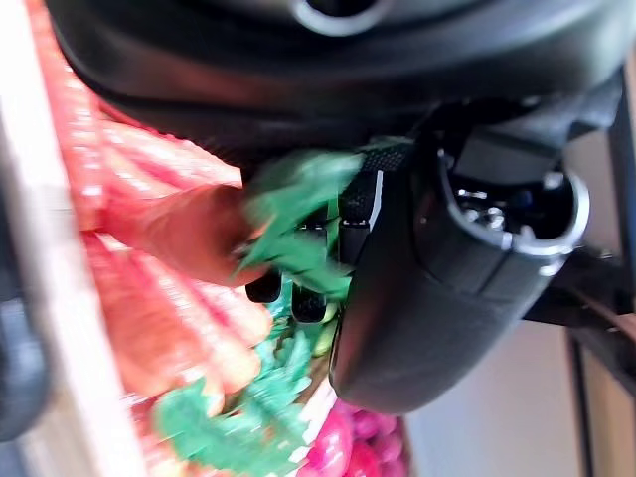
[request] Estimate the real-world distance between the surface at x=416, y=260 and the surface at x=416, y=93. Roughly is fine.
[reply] 3 cm.
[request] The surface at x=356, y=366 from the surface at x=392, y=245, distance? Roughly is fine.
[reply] 4 cm.
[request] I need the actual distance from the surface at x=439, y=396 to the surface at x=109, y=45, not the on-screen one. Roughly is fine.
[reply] 10 cm.
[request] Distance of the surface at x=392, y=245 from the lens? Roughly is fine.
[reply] 6 cm.
